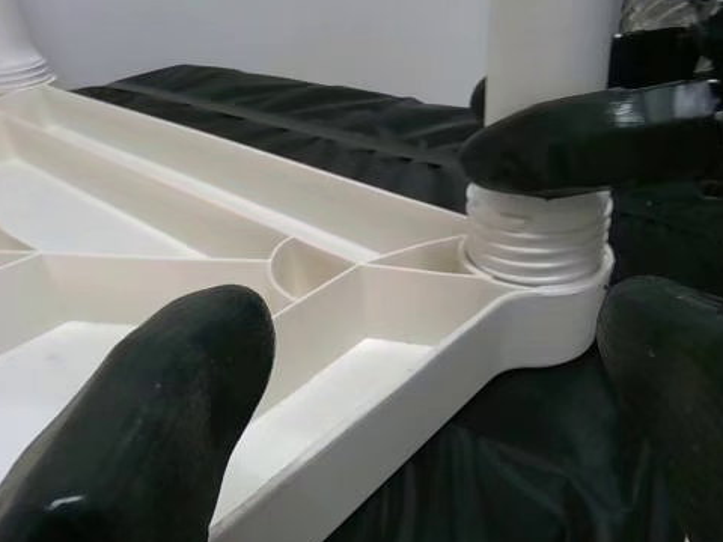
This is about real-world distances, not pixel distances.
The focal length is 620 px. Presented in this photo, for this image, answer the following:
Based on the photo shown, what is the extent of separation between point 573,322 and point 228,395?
0.143 meters

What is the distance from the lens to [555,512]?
15.8 cm

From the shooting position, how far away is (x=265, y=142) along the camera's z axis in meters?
0.406

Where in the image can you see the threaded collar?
(538,235)

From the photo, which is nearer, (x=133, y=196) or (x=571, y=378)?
(x=571, y=378)

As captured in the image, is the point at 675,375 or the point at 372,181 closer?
the point at 675,375

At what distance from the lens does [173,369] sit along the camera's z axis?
7.1 cm

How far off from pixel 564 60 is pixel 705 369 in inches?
4.72

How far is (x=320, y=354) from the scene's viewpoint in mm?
202

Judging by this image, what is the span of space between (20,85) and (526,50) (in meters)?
0.414

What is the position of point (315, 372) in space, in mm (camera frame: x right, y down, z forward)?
(-15, 33, 202)

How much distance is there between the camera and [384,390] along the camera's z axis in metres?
0.160

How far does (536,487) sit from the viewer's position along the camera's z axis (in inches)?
6.49

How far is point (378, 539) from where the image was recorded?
0.520 feet

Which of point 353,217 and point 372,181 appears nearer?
point 353,217

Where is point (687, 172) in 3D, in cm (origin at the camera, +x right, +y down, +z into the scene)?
(8.4, -2.6, 15.6)

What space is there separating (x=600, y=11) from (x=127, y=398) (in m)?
0.157

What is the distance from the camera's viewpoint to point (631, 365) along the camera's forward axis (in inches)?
3.51
